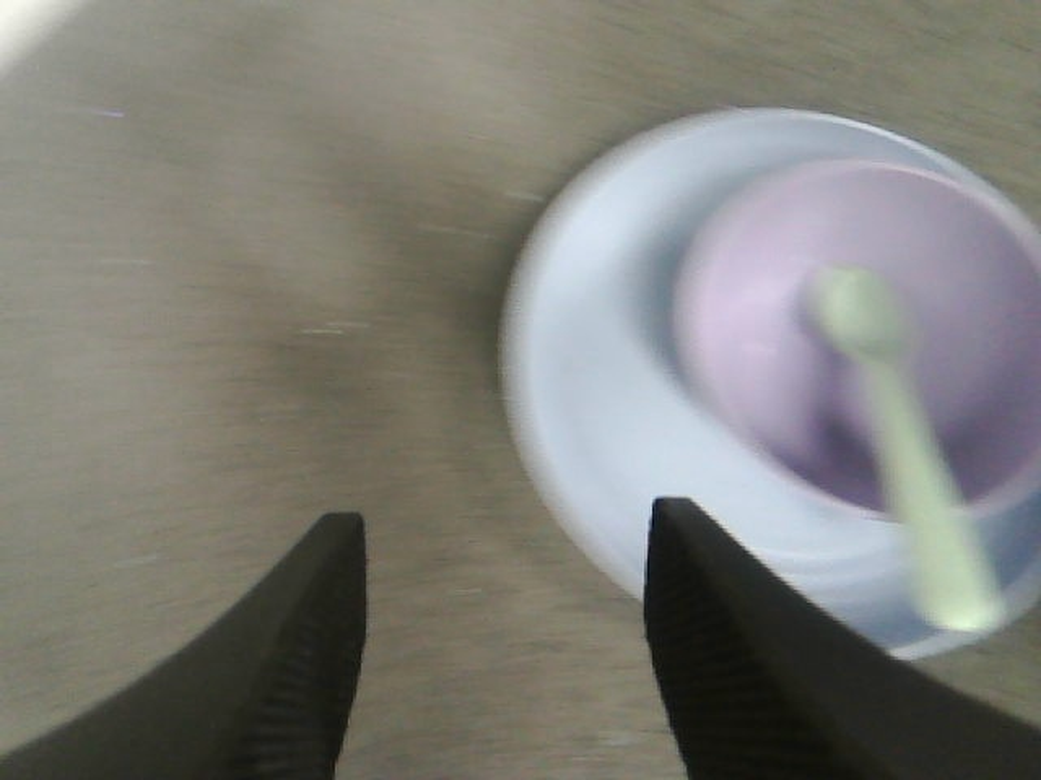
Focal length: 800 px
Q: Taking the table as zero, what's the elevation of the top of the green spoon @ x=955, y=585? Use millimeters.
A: approximately 56 millimetres
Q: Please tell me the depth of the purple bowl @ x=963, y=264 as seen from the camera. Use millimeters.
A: approximately 324 millimetres
